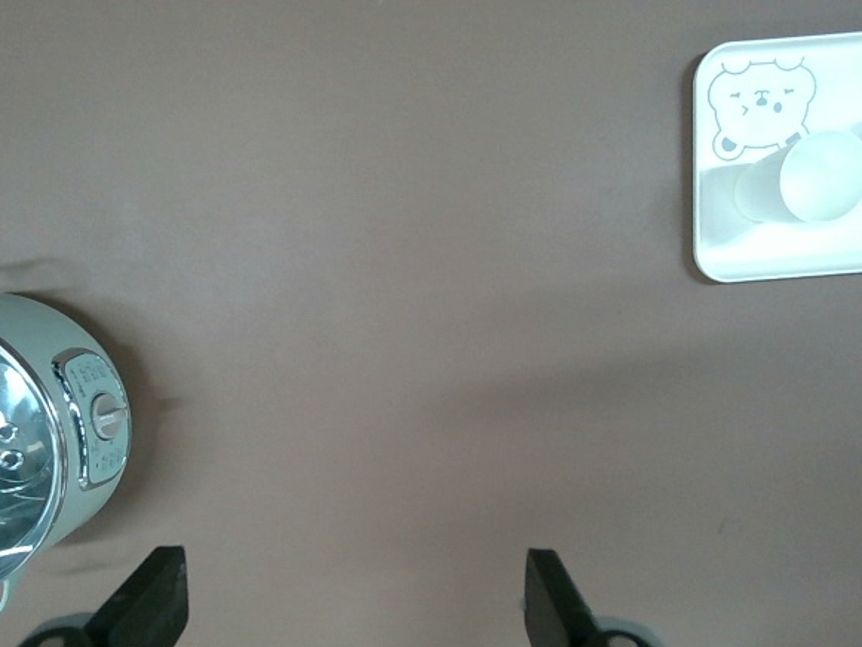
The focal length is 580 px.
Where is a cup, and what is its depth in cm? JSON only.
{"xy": [807, 181], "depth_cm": 47.4}
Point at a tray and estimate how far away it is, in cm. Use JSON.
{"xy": [767, 95], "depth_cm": 54.5}
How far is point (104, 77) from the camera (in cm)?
53.7
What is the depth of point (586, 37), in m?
0.54
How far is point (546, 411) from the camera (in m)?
0.59
